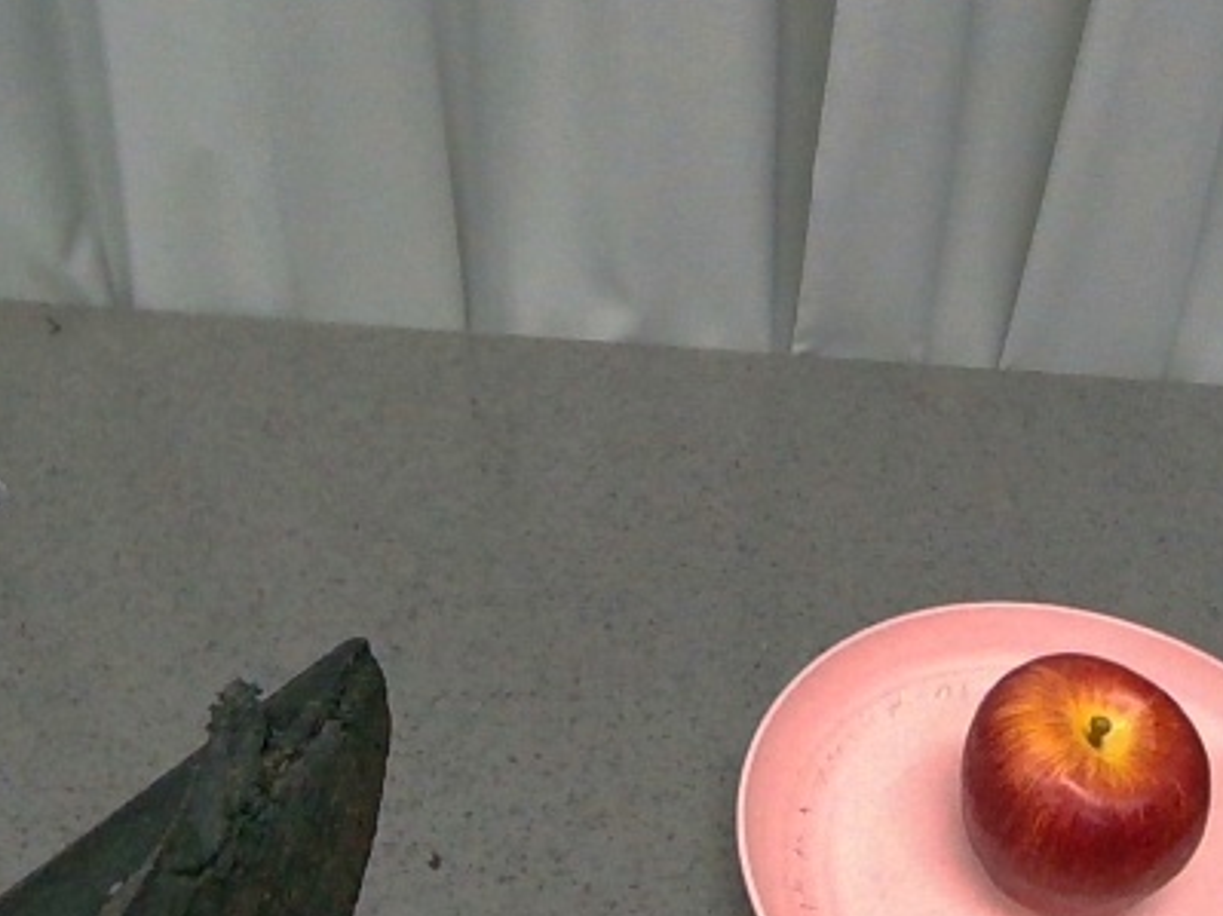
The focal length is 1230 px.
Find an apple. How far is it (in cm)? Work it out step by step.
Pixel: (1086, 767)
Opposite edges: (1010, 671), (1148, 892)
Span in the image = √((1148 − 1010)² + (892 − 671)²) = 261 px
Real span ≈ 7.9 cm
Distance from the camera = focal length × real span / span in the image = 1230 × 7.9 / 261 = 37.2 cm
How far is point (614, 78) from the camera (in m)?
0.66
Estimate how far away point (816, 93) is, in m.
0.67
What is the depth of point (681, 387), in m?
0.70
